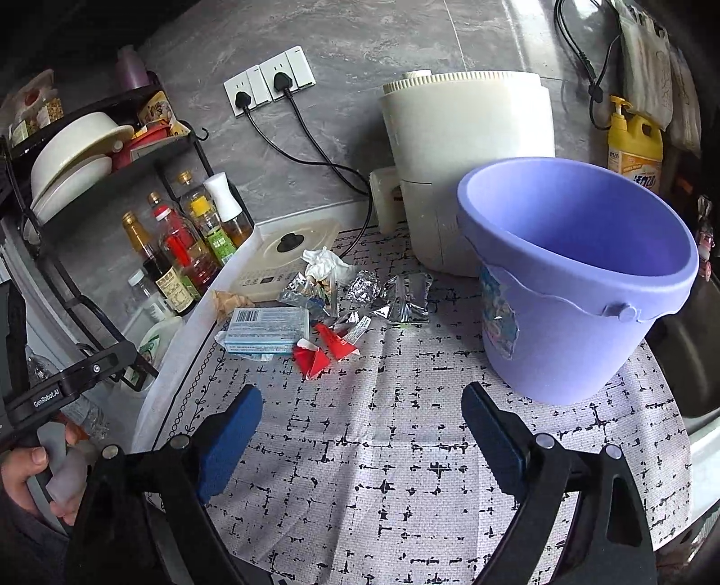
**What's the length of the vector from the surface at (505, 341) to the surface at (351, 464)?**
164 mm.

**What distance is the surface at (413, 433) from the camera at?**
225 mm.

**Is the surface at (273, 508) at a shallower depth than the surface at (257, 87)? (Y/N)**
Y.

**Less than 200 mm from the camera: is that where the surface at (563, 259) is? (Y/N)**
Y.

